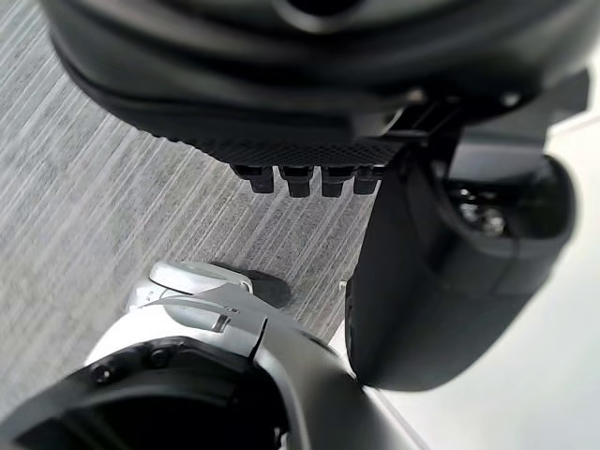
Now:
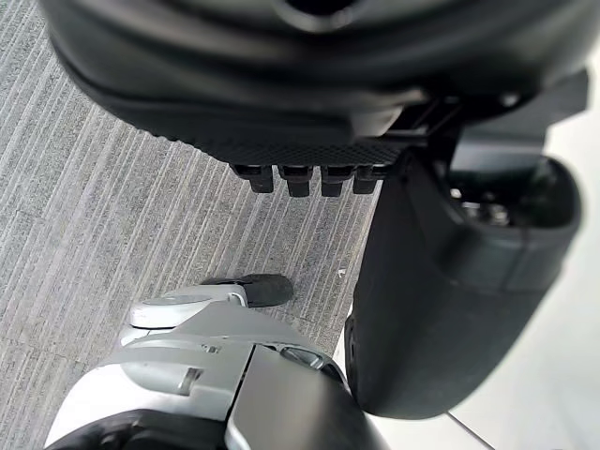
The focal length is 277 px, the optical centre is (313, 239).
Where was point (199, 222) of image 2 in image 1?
[216, 208]
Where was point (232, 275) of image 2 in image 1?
[237, 265]
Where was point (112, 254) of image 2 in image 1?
[127, 221]
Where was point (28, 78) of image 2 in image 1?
hidden
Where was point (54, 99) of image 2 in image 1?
hidden
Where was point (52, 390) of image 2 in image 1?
[40, 340]
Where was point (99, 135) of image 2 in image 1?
hidden
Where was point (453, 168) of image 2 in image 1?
on the gripper
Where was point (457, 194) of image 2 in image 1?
moved
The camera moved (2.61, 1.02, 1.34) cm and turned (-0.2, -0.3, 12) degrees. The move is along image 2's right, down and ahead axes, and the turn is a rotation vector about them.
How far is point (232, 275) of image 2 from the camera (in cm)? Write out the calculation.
Same point in image 1: (237, 265)
Lens distortion: small
Without the rotation = (237, 265) rotated by (0.2, 0.3, -12) degrees = (246, 279)
Shift in x = 246 − 232 = 14 px
Pixels from centre = 246 − 313 = -67 px
Depth = (focal length × move right − pixels from centre × move ahead) / shift = (277 × 2.61 − (-67) × 1.34) / 14 = (722.97 − (-89.78)) / 14 = 812.75 / 14 = 58.1 cm
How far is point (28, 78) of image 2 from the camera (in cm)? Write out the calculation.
Same point in image 1: hidden, so can't triangulate
Depth ≈ 52.3 cm
